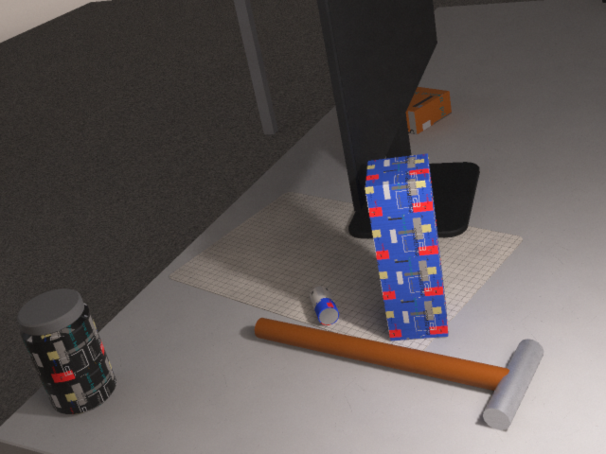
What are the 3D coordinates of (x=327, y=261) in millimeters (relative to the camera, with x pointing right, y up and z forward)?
(33, -47, 1075)

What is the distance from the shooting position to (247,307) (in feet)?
3.33

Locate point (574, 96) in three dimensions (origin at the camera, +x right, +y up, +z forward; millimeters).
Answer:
(492, 238, 1419)

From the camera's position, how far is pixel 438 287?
852mm

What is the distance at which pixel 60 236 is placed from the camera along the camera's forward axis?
2.81 meters

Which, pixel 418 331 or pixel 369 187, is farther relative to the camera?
pixel 418 331

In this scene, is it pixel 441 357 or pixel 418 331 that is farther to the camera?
pixel 418 331

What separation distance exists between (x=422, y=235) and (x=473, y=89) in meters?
0.80

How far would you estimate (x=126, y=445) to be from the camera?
2.720 feet

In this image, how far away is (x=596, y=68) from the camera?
4.975 ft

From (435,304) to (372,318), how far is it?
0.337 feet

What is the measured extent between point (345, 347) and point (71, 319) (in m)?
0.30

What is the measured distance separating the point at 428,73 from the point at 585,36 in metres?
0.35

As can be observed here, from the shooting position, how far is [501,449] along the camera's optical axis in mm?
727

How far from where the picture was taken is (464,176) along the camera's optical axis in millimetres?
1198

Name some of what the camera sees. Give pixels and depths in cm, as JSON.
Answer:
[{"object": "monitor", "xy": [380, 96], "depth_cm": 95.6}, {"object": "battery", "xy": [324, 305], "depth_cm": 93.7}, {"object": "jar", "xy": [66, 351], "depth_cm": 84.4}, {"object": "hammer", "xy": [423, 363], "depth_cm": 82.1}]

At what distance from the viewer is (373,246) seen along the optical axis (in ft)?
3.57

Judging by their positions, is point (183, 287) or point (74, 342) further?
point (183, 287)
